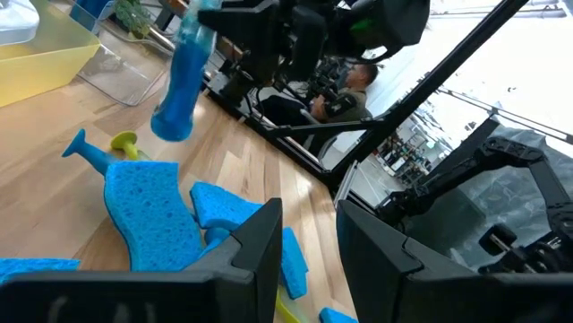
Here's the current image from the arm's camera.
[request] Which way should the gripper move sideways to bump into the blue sponge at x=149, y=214, left or right, from the camera's view?
A. left
B. right
[reply] A.
[request] To open up the sideways distance to the blue sponge, should the arm shift left or right as seen by the wrist camera?
A. right
B. left
[reply] A.
[request] Cropping in from just one edge, from which edge, bottom or top, would the blue sponge survive longer than the soap bottle at x=190, y=48?
A. top
B. bottom
[reply] A.
[request] If the gripper moved right, as seen from its wrist camera, would that carry it toward the soap bottle at x=190, y=48?
A. no
B. yes
[reply] A.
